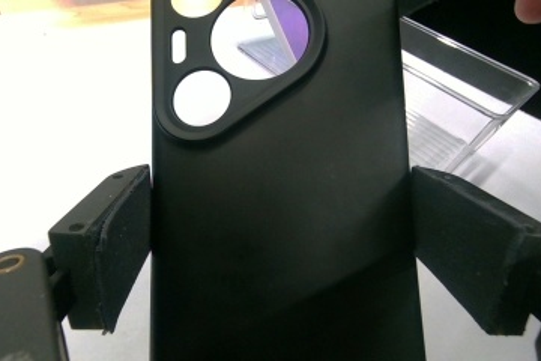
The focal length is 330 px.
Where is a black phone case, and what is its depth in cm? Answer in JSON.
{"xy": [286, 277], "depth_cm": 9.2}
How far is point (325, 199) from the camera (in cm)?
9.3
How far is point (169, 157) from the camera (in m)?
0.096
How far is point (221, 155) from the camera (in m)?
0.095
